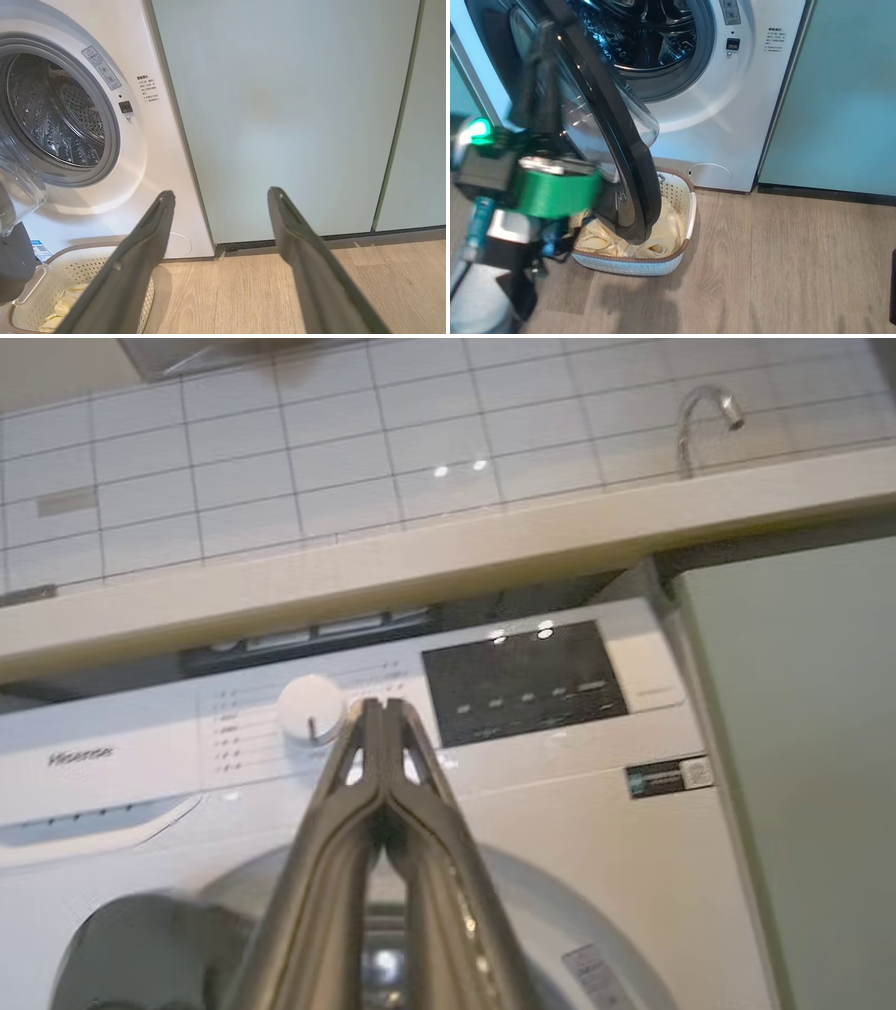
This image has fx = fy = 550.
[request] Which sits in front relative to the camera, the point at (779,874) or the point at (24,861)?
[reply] point at (24,861)
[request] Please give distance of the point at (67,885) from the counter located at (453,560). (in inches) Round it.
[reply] 14
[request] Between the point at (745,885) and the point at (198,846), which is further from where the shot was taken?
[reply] point at (745,885)
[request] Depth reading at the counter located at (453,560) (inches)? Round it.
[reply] 15
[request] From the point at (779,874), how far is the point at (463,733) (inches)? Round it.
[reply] 10
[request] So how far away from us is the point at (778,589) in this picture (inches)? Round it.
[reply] 17
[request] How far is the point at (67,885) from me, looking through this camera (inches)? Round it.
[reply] 14
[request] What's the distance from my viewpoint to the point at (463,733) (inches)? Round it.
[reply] 17
